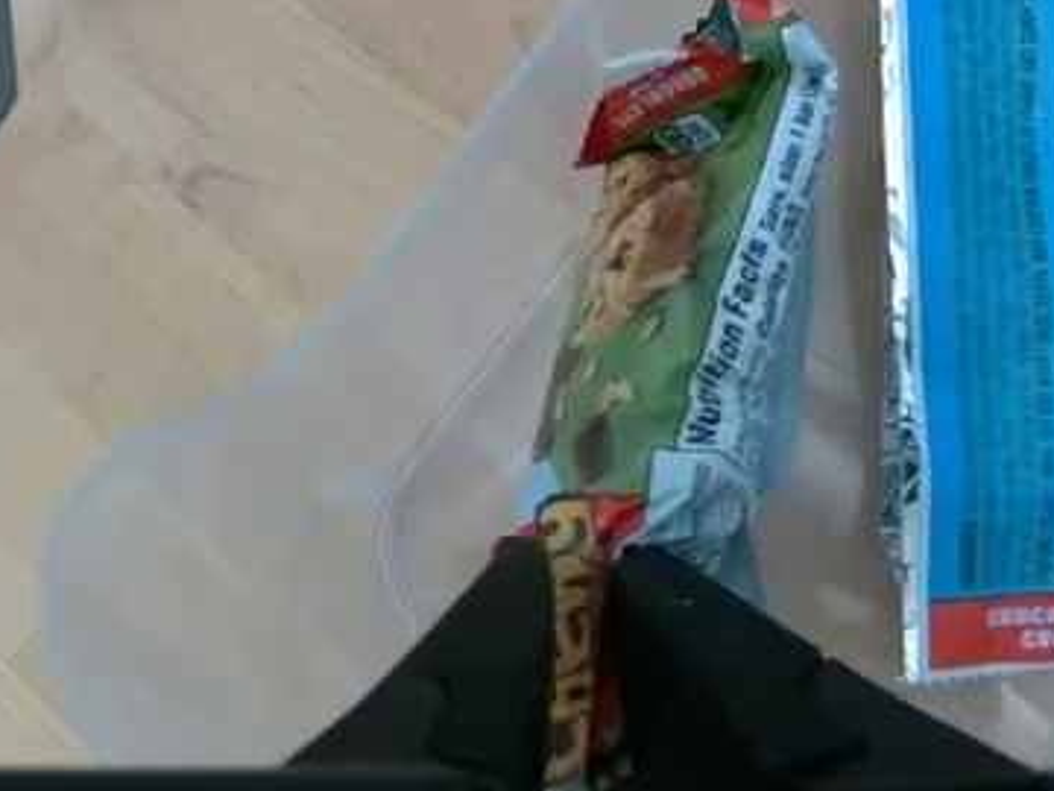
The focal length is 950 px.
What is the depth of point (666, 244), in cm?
11.0
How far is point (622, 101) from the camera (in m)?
0.115
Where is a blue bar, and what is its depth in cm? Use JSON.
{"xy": [1002, 262], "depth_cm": 13.7}
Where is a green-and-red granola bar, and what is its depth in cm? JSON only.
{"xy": [677, 320], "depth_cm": 10.5}
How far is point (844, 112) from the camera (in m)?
0.164
